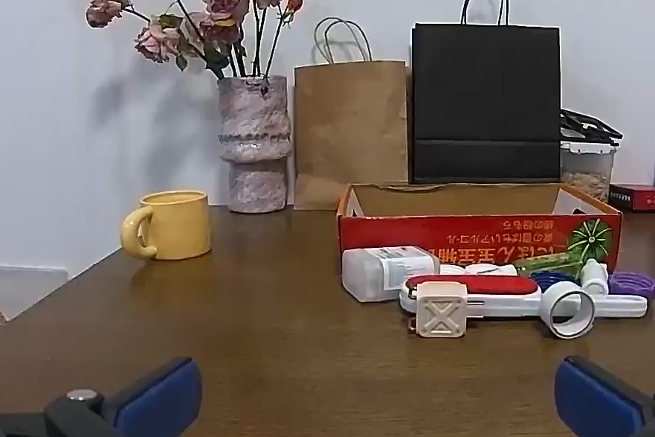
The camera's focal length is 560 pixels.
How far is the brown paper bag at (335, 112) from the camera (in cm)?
102.6
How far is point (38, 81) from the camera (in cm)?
103.6
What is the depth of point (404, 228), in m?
0.601
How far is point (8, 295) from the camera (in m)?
1.146
